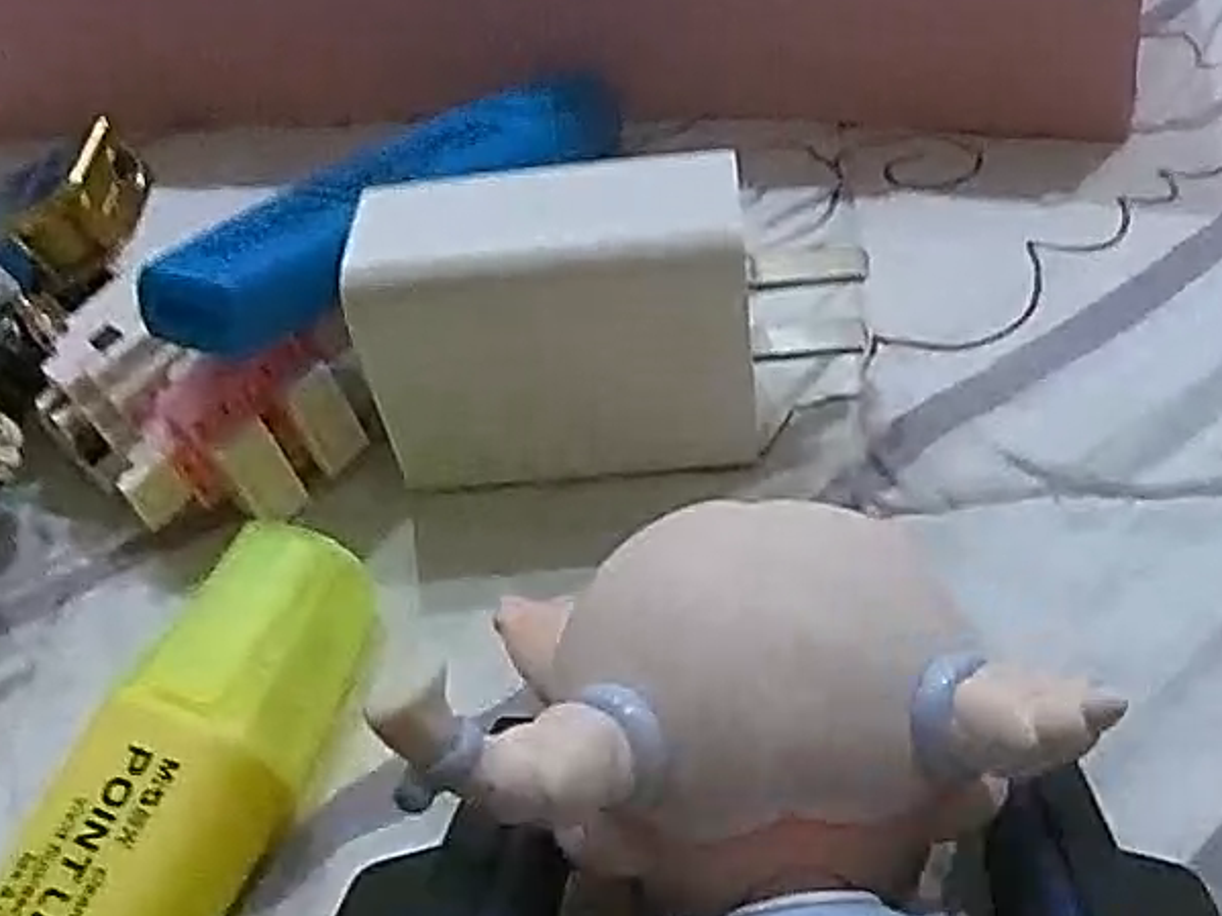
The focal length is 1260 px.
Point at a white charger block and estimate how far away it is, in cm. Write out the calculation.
Pixel: (549, 319)
Edge pixels: (351, 338), (748, 307)
Span in pixels = sqrt((748 - 351)^2 + (338 - 307)^2) = 398 px
Physical span: about 4.7 cm
Distance from the camera = focal length * physical span / span in pixels = 1260 * 4.7 / 398 = 14.9 cm
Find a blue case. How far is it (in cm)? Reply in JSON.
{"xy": [243, 282], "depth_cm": 14.4}
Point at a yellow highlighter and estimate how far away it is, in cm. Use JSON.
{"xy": [186, 770], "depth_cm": 11.7}
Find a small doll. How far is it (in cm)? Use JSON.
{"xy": [776, 715], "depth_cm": 9.3}
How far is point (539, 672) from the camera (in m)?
0.11
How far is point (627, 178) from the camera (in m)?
0.15
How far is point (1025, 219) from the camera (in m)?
0.19
